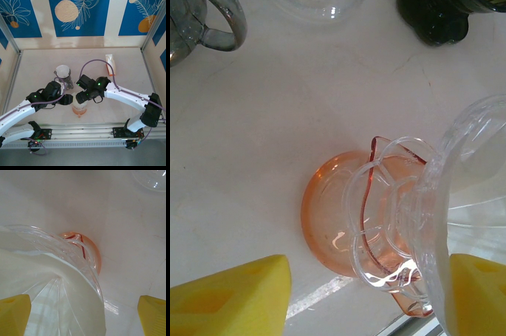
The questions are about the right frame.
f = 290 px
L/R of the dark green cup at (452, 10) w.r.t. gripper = Right
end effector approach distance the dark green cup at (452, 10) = 26.5 cm
